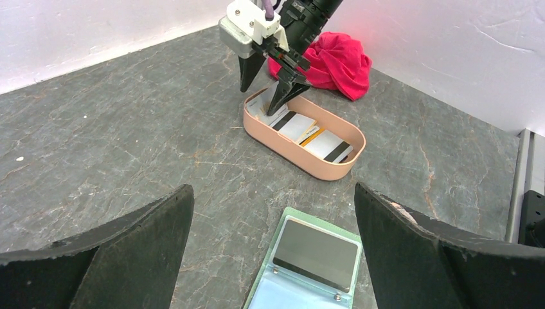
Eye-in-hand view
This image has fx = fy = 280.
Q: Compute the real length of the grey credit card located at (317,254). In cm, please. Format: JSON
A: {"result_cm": 8.6}
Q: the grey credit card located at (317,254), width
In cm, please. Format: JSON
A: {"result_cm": 5.2}
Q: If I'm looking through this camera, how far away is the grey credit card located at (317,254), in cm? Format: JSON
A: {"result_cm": 30.6}
